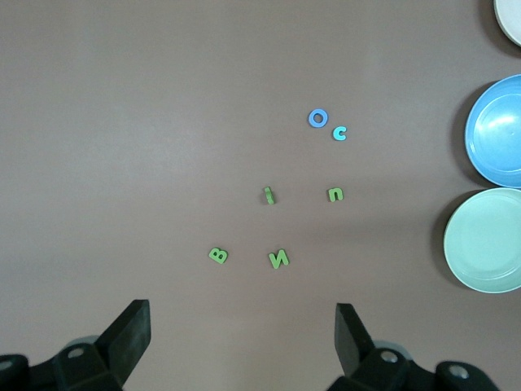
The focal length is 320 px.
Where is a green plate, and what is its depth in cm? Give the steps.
Position in the image: (482, 243)
Edge pixels: (482, 191), (482, 291)
Size in pixels = 291 - 191 = 100 px
Real size: about 19.0 cm
Depth = focal length * real size / size in pixels = 320 * 19.0 / 100 = 60.8 cm
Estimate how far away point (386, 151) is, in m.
0.585
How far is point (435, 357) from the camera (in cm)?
63.3
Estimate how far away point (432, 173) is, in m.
0.590
